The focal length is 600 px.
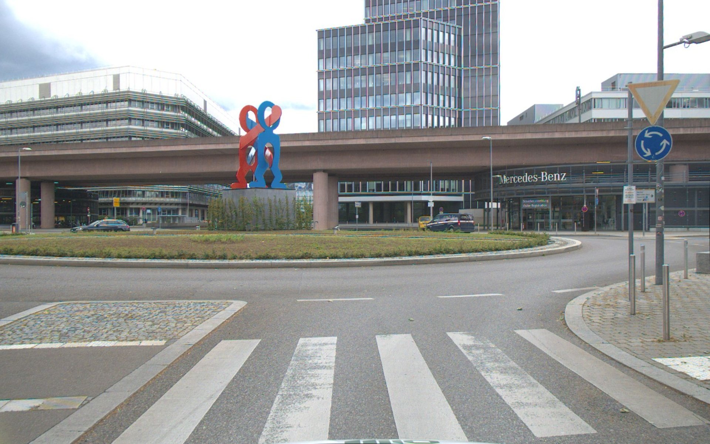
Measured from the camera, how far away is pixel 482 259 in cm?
2119

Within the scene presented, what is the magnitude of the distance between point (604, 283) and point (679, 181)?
63.2 metres

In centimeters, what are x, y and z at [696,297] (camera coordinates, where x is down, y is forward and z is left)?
(135, 1075, -604)

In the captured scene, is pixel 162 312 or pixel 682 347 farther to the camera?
pixel 162 312

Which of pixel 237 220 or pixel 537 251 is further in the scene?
pixel 237 220

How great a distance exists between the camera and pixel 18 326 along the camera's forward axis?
27.5 feet

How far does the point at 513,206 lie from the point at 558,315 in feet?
234

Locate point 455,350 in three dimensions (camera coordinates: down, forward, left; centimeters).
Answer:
(147, 697, -110)

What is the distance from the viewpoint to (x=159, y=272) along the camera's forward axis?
664 inches

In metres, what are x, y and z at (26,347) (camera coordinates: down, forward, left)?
(1.43, 6.95, 3.89)

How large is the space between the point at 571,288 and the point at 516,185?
198 ft

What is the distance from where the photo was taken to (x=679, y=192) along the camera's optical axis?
2680 inches

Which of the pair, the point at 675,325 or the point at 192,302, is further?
the point at 192,302

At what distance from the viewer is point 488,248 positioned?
2378 cm

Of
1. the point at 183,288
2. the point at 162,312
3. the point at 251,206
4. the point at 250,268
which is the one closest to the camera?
the point at 162,312

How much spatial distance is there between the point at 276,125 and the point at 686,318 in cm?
2985

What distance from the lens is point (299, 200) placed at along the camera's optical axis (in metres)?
35.7

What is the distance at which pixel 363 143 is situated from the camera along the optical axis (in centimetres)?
7406

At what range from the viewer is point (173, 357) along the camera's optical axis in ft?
21.2

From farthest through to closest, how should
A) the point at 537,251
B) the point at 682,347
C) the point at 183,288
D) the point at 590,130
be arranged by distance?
the point at 590,130 → the point at 537,251 → the point at 183,288 → the point at 682,347

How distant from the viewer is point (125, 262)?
58.8 feet

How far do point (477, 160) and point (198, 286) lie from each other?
64.0m

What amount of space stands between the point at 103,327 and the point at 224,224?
27.6m
